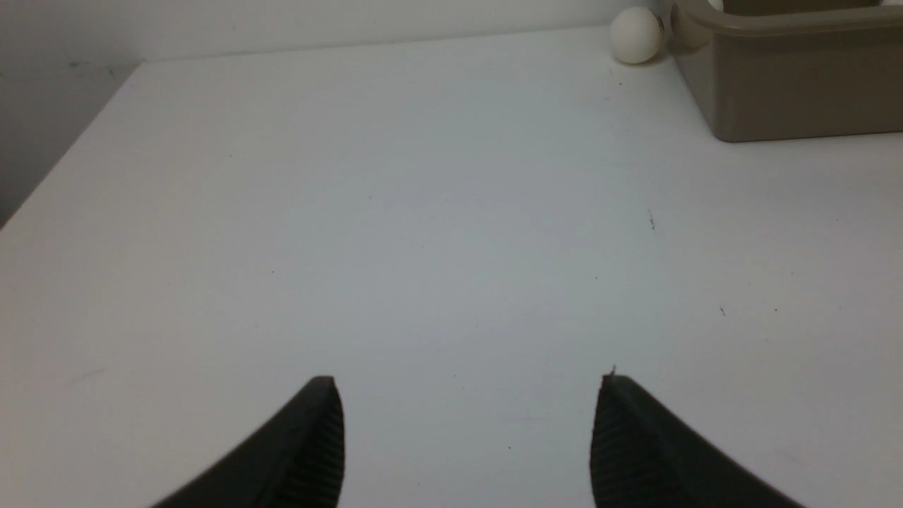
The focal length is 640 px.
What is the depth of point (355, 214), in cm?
36.6
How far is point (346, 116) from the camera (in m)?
0.453
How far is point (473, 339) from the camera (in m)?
0.293
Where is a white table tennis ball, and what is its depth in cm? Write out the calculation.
Location: (638, 27)
Edges: (609, 35), (663, 35)
Size in the image = 663 - 609 = 54 px
Physical size ≈ 3.7 cm
Distance = focal length * physical size / size in the image = 640 * 3.7 / 54 = 43.9 cm
